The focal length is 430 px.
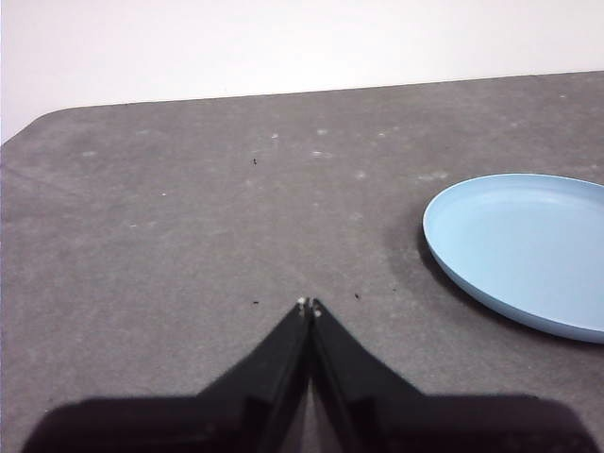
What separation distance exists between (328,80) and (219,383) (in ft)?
2.340

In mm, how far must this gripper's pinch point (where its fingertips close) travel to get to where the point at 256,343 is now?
153

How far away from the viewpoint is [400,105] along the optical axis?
0.662 metres

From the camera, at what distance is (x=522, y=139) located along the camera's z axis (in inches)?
21.13

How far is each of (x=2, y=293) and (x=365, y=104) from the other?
531 millimetres

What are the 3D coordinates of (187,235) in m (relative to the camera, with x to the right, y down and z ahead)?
(-0.108, 0.007, 0.380)

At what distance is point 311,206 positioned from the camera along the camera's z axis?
1.369 feet

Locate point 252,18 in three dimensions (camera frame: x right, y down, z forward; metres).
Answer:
(-0.089, -0.326, 0.672)

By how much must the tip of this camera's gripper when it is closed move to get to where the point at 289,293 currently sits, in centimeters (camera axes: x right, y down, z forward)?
(-1.4, 2.1, 18.0)

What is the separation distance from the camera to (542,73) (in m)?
0.776

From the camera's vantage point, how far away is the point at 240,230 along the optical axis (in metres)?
0.383

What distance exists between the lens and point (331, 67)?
2.381 ft

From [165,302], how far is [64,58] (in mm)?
556

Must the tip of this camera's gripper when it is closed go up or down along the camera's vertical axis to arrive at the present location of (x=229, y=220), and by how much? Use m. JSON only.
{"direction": "up", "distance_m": 0.033}

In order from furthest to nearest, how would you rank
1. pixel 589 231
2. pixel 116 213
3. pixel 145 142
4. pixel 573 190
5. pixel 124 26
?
pixel 124 26
pixel 145 142
pixel 116 213
pixel 573 190
pixel 589 231

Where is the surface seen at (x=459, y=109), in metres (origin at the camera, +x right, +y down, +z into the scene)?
(0.223, -0.176, 0.640)

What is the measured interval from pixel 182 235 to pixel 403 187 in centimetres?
22.5

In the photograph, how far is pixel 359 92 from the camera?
0.725 metres

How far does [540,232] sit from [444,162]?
158mm

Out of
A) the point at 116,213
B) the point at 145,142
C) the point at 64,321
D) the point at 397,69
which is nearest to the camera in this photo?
the point at 64,321

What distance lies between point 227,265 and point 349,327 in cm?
11.4

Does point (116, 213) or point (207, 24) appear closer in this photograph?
point (116, 213)

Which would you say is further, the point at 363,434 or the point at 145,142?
the point at 145,142

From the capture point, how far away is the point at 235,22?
672 mm

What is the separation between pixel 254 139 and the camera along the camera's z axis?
1.865ft

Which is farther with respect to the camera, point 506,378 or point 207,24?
point 207,24

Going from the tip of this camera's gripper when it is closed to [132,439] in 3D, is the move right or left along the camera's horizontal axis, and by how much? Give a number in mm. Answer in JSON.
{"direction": "left", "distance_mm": 21}
